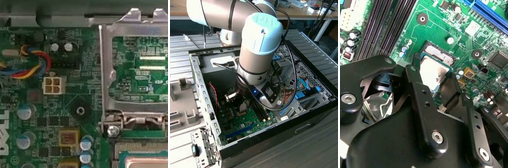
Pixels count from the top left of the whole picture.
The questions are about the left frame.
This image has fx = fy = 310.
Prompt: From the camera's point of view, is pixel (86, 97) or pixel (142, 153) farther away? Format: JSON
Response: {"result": "pixel (86, 97)"}

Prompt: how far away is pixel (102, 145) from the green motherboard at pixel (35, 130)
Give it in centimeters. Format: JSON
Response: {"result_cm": 4.0}

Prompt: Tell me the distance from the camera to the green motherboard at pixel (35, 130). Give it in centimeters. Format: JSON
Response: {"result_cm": 18.8}

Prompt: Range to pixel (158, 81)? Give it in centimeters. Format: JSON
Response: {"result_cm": 17.6}

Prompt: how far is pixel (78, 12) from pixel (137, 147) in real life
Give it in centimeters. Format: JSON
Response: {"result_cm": 8.6}

